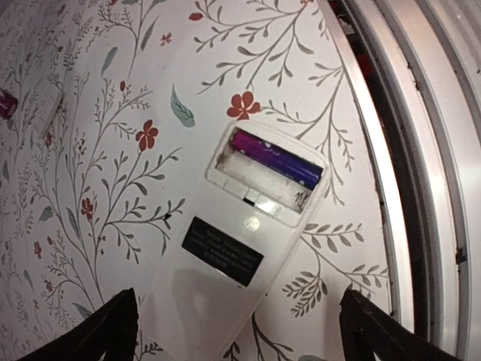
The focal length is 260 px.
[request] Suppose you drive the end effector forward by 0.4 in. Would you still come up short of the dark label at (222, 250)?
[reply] Yes
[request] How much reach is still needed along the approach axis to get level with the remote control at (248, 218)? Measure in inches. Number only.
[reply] 1.2
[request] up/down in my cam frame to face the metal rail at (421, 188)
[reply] up
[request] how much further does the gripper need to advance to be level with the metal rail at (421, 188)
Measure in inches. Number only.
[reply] 1.2
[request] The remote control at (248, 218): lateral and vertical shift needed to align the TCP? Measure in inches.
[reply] right by 0.2, up by 0.9
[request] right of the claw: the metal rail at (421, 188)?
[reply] Yes
